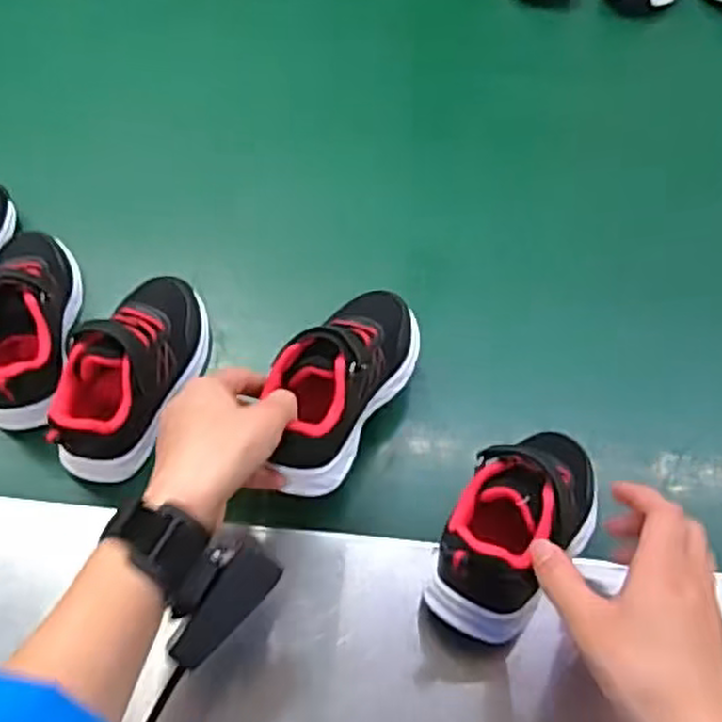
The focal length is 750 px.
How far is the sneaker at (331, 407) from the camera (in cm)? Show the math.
Opposite edges: (402, 299), (277, 489)
Actual size across the line of sight ≈ 14.8 cm
Apparent size = √((402 − 277)² + (489 − 299)²) = 227 px
Distance = focal length × actual size / apparent size = 750 × 14.8 / 227 = 48.9 cm
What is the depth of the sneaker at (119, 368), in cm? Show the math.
Opposite edges: (184, 280), (64, 469)
Actual size across the line of sight ≈ 16.0 cm
Apparent size = √((184 − 64)² + (469 − 280)²) = 224 px
Distance = focal length × actual size / apparent size = 750 × 16.0 / 224 = 53.6 cm
